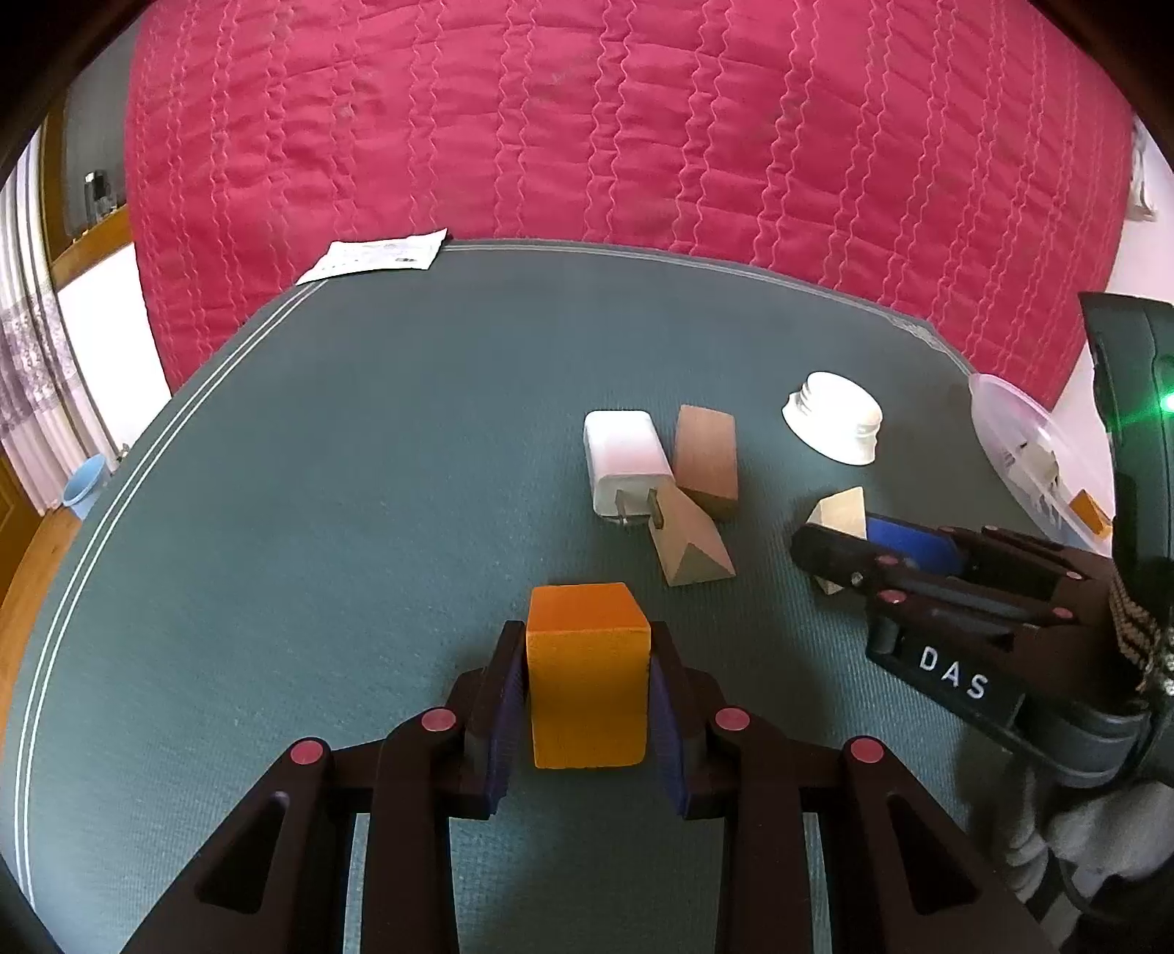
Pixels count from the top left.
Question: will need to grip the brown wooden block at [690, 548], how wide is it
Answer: The brown wooden block at [690, 548]: about 2.3 centimeters.

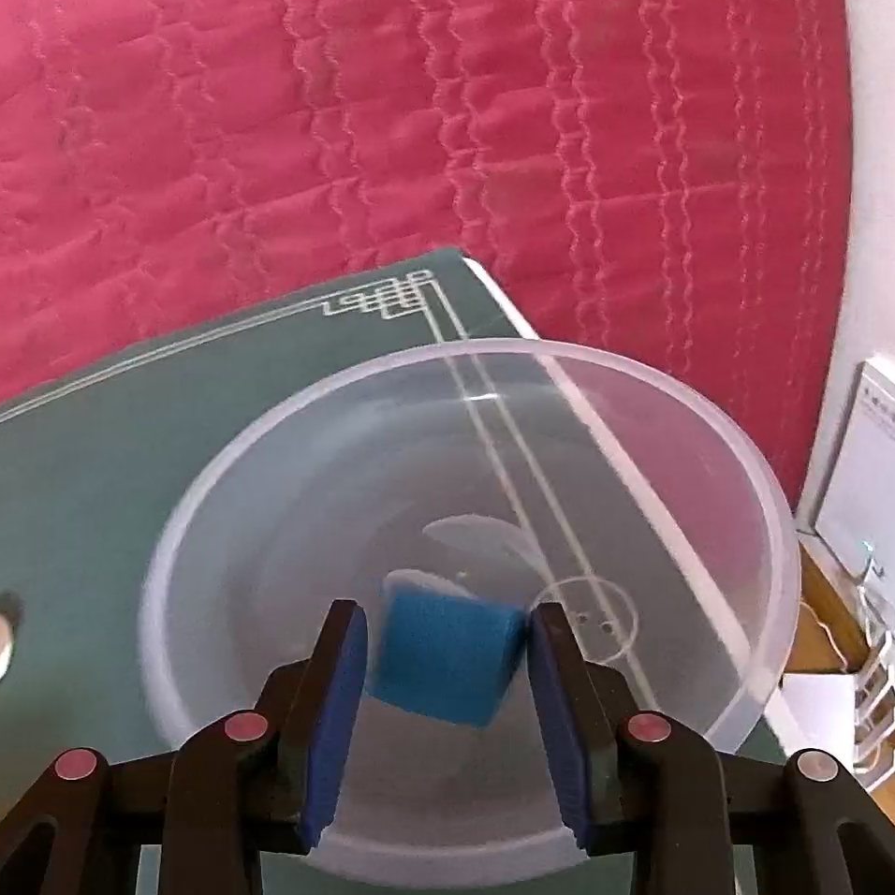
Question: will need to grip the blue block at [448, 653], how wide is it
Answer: The blue block at [448, 653]: about 2.9 centimeters.

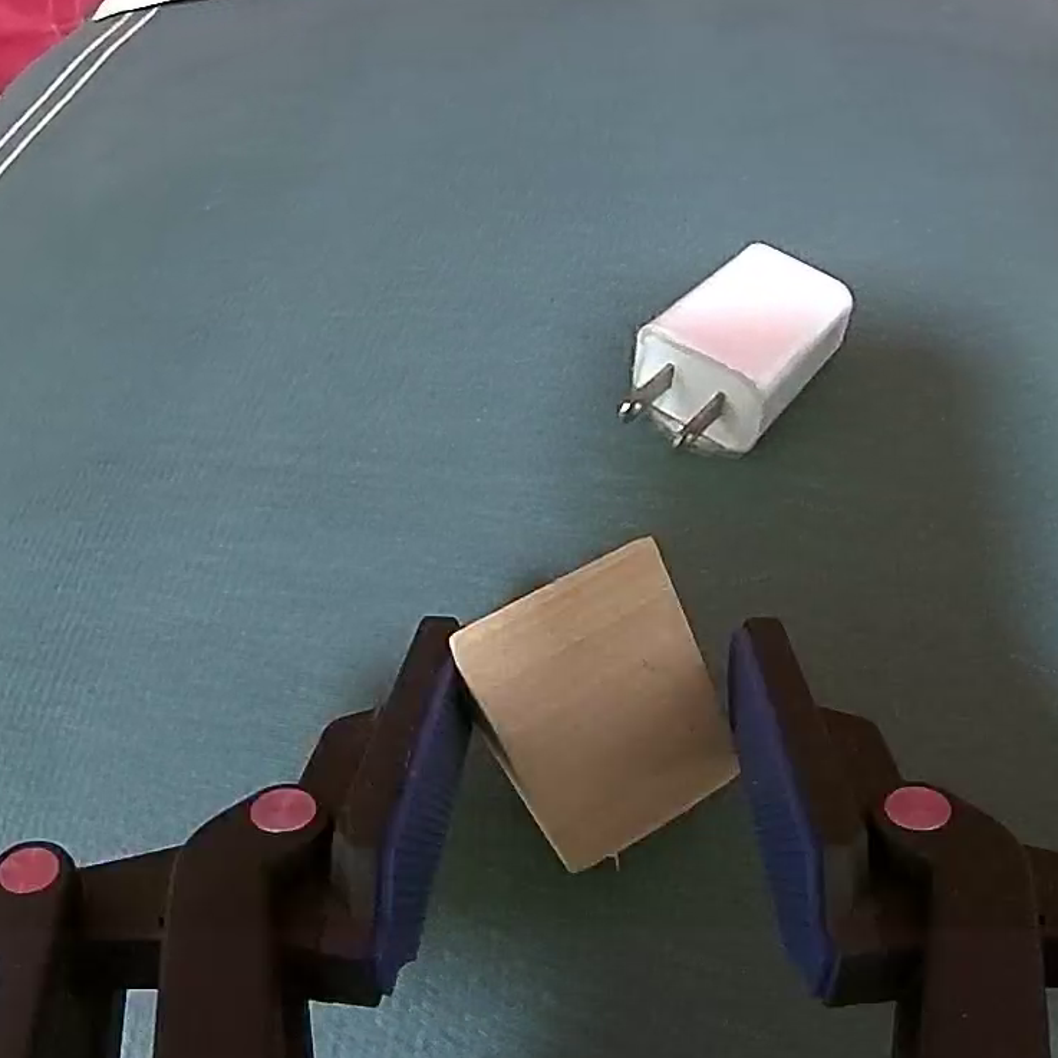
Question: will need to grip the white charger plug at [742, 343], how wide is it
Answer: The white charger plug at [742, 343]: about 3.1 centimeters.

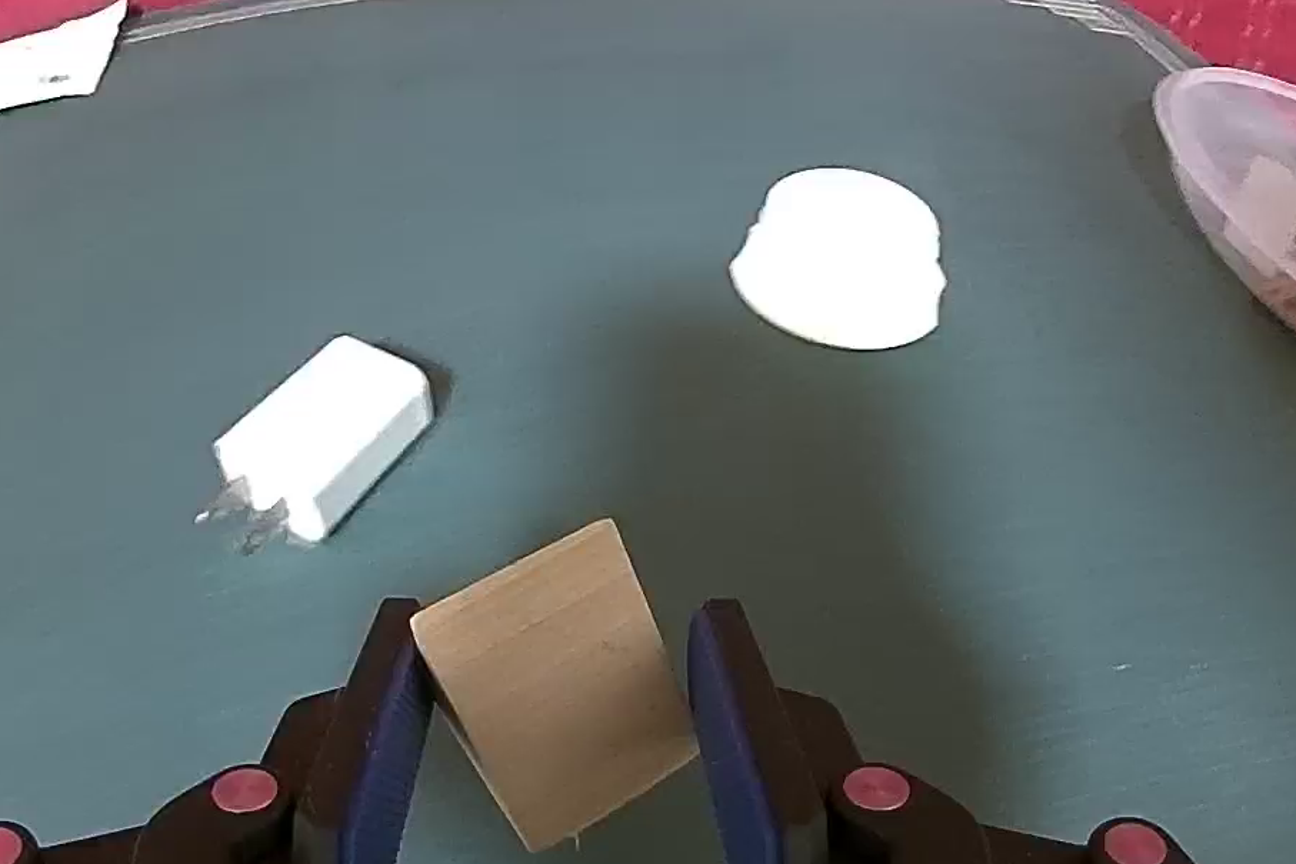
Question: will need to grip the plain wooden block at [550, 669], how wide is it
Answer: The plain wooden block at [550, 669]: about 2.9 centimeters.

